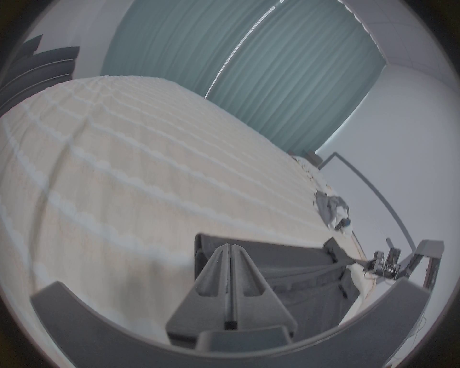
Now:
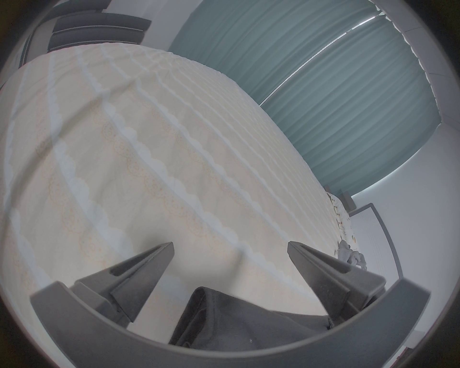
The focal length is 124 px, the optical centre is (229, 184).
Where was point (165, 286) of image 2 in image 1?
[175, 261]
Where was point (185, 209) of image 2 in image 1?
[168, 204]
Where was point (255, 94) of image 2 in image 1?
[198, 87]
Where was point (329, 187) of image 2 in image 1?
[292, 150]
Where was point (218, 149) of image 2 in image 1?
[177, 152]
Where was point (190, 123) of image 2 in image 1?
[147, 139]
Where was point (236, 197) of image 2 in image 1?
[204, 183]
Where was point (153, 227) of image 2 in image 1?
[151, 224]
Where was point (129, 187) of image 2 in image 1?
[122, 203]
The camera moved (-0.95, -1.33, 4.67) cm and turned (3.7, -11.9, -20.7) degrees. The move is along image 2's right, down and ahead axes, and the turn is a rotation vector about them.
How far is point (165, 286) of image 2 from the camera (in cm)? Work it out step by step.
Match in image 1: (175, 261)
Lens distortion: too large to triangulate
Estimated depth: about 7.6 cm
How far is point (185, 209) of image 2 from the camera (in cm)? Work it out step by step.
Match in image 1: (168, 204)
Lens distortion: too large to triangulate
Estimated depth: about 12.4 cm
